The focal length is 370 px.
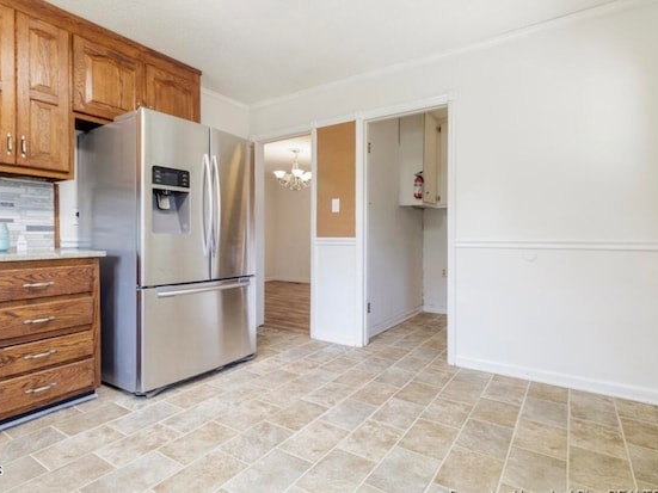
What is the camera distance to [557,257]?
239 centimetres

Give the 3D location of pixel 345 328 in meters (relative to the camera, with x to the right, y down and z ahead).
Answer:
(0.16, 0.77, 3.45)

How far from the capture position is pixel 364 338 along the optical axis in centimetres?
337

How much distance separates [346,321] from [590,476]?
218cm

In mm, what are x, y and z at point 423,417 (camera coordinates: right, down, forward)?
(522, 941, 2012)

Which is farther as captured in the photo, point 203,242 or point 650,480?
point 203,242

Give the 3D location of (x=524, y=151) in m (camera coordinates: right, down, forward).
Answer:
(1.36, -0.66, 2.49)

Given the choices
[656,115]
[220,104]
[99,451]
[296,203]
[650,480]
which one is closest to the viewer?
[650,480]

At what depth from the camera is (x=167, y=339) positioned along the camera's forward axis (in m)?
2.41

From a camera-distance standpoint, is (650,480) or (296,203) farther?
(296,203)

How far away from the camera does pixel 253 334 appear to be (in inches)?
118

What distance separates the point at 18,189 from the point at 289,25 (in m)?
2.09

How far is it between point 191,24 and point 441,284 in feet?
12.6

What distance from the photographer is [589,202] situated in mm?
2276

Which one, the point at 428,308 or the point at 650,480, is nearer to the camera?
the point at 650,480

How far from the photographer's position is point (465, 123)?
2.73m

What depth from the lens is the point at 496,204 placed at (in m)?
2.61

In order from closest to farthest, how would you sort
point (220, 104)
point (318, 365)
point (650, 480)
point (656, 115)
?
1. point (650, 480)
2. point (656, 115)
3. point (318, 365)
4. point (220, 104)

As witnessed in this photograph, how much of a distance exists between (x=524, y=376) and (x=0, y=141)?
3.58 metres

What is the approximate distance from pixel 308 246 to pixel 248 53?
5.35 metres

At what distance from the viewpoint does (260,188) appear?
4.25 metres

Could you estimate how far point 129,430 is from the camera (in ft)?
6.36

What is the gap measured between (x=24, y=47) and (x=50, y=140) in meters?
0.53
